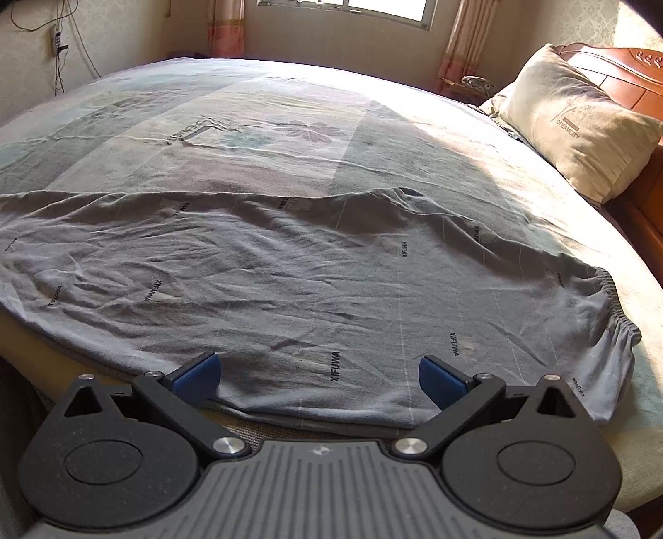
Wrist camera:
- Determine whether the spot at (x=513, y=213) is positioned farther from the camera than the spot at (x=545, y=263).
1: Yes
2: No
- 1
- Please determine how far apart the spot at (x=151, y=389) and the patchwork-printed bed at (x=249, y=125) are.
1: 173.6 cm
2: 45.5 cm
3: 23.3 cm
4: 88.8 cm
- 2
- Which is more close to camera, the patchwork-printed bed at (x=249, y=125) or the spot at (x=379, y=320)?
1: the patchwork-printed bed at (x=249, y=125)
2: the spot at (x=379, y=320)
- 2
- Find the distance between the spot at (x=151, y=389) and the camera.
1: 13.4 cm
2: 7.4 cm
- 2
- Compute the depth of the spot at (x=394, y=211) in camera coordinates.
1: 26.6 cm
2: 116.5 cm
3: 244.0 cm
4: 55.7 cm
- 1
- How far does the spot at (x=556, y=211) lie from the point of view of this shot?
1: 67.1 cm
2: 41.3 cm
- 2
- Tell me the distance from the viewpoint to the spot at (x=330, y=226).
1: 24.7 cm
2: 50.8 cm
3: 104.3 cm
4: 214.3 cm
- 1
